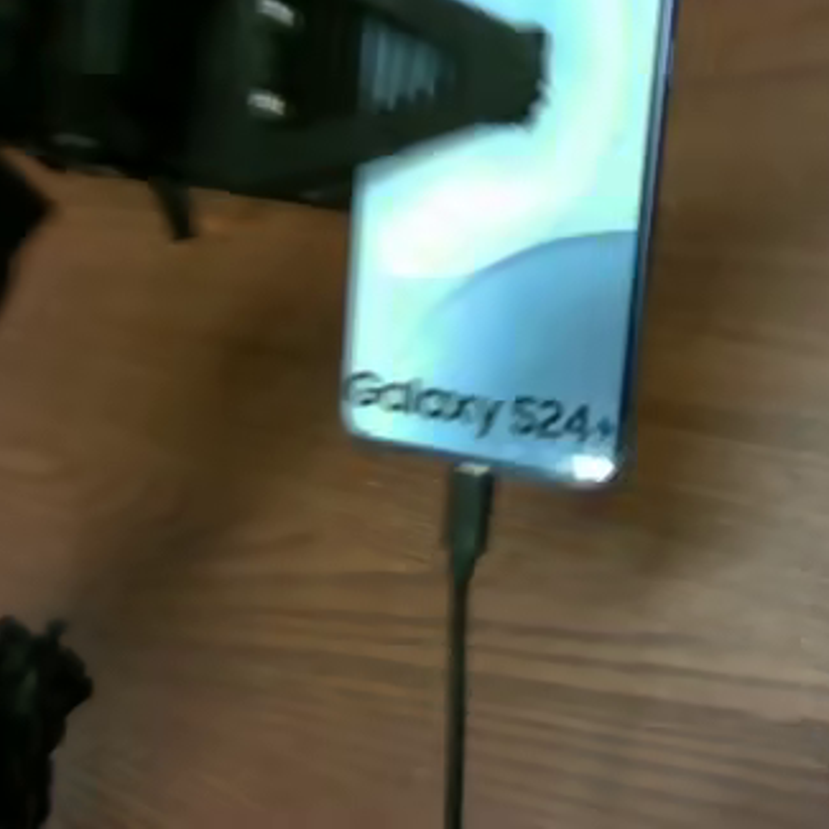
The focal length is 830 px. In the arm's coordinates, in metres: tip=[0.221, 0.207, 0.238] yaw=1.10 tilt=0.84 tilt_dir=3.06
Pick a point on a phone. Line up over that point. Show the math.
Phone: at (501, 253)
Spot straight below the gripper: (726, 658)
Gap right in the image ≈ -0.023 m
Gap up in the image ≈ 0.092 m
Image right, in the arm's axes = (cos(yaw), sin(yaw)) = (cos(1.10), sin(1.10)) = (0.454, 0.891)
Image up, in the arm's axes = (-sin(yaw), cos(yaw)) = (-0.891, 0.454)
Move = gap right × image right + gap up × image up = -0.023 × (0.454, 0.891) + 0.092 × (-0.891, 0.454) = (-0.092, 0.021) m
Goal = tip + move = (0.221, 0.207) + (-0.092, 0.021) = (0.129, 0.228) m
Length of the move = √((-0.092)² + 0.021²) = 0.094 m
Already lined up (within 0.02 m)? 0.094 ≥ 0.02, so no
